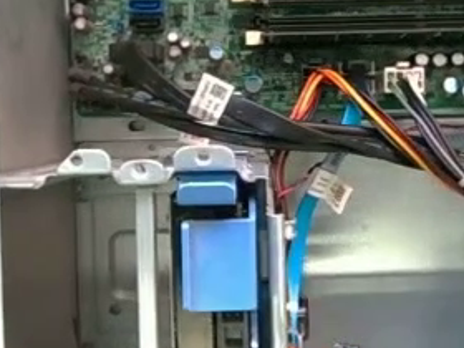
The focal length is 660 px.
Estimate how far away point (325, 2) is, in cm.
31.8
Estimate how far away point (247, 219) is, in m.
0.19
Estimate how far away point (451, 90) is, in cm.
32.0
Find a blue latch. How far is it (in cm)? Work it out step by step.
Pixel: (217, 247)
Edges: (219, 219), (219, 310)
Apparent span = 310 - 219 = 91 px
Real span ≈ 2.6 cm
Depth = focal length * real span / apparent span = 660 * 2.6 / 91 = 18.9 cm
